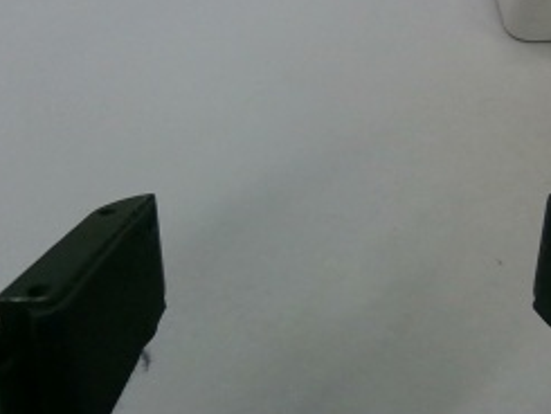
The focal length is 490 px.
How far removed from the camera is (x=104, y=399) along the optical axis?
0.076 metres

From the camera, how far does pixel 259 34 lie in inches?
10.42

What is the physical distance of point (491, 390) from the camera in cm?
15.0

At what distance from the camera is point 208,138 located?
0.228 meters

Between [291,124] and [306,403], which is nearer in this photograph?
[306,403]

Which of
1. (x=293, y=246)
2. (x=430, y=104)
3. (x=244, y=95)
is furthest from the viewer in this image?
(x=244, y=95)

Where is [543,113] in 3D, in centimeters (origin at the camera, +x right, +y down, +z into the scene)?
(11.8, -4.1, 20.6)

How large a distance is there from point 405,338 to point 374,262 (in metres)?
0.030

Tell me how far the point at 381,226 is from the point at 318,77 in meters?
0.090

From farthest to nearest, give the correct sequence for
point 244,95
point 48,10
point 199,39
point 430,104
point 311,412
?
1. point 48,10
2. point 199,39
3. point 244,95
4. point 430,104
5. point 311,412

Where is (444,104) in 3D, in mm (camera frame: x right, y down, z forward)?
(77, -47, 217)

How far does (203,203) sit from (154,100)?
72 mm

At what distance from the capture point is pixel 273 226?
7.73 inches

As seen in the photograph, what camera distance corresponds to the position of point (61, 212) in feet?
0.710

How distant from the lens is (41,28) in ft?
0.969

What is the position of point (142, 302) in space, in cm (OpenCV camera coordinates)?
(-2.3, 1.7, 8.9)

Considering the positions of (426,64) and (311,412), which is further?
(426,64)

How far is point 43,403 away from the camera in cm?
6.8

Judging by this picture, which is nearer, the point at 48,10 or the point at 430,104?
the point at 430,104

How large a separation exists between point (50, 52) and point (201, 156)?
0.416 feet

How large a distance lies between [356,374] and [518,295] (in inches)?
2.47

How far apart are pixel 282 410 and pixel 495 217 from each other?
0.105m

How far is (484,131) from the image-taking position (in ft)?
0.673
